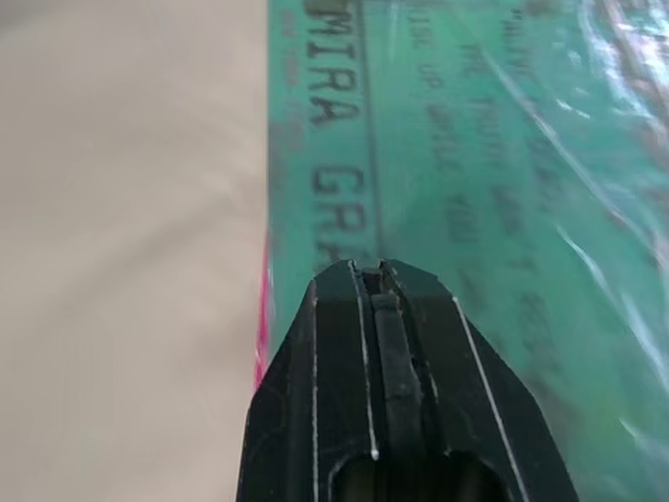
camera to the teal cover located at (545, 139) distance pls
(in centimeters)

Roughly 13.0 cm.

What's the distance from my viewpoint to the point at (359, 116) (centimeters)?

13.1 cm.

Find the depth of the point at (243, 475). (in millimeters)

It's roughly 58 mm from the lens.

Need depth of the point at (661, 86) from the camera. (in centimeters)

About 13.8 cm from the camera.

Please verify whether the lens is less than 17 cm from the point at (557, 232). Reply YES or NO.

YES

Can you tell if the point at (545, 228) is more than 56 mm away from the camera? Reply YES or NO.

YES

